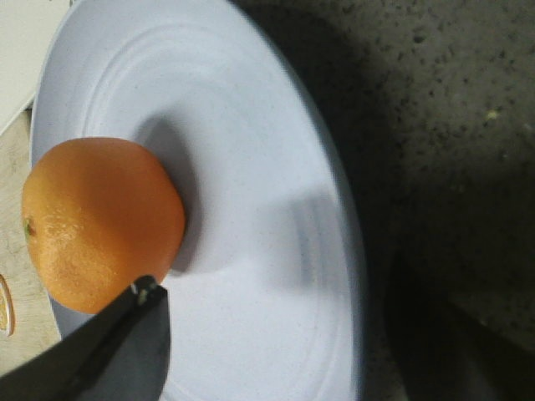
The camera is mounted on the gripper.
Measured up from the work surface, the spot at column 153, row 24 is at 0.016m.
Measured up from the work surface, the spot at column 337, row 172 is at 0.028m.
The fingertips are 0.033m off the work surface.
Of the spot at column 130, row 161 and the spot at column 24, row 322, the spot at column 24, row 322 is lower.
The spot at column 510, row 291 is 0.000m above the work surface.
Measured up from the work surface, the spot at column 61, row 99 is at 0.018m.
